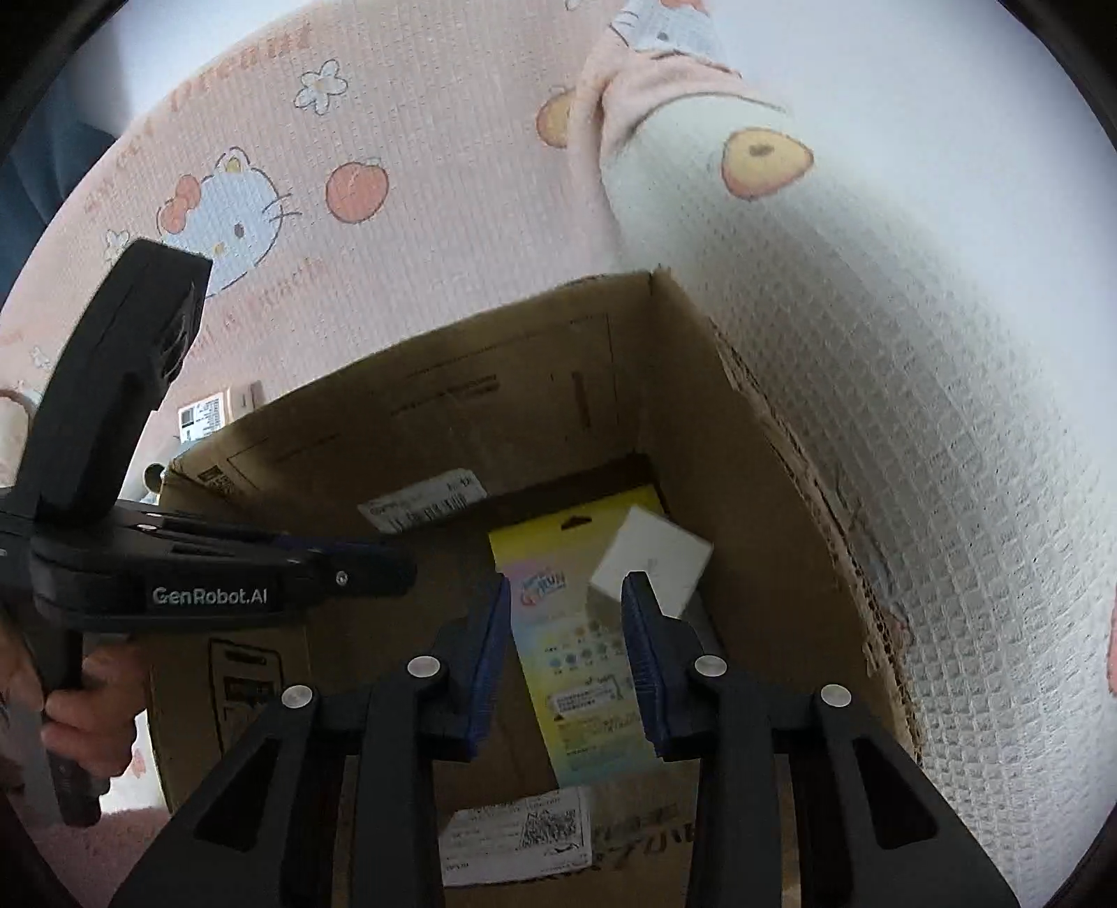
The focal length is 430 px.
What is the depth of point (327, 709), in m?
0.063
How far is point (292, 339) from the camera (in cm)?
36.3
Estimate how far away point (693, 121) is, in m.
0.188
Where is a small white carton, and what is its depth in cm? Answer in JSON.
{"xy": [653, 559], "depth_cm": 20.8}
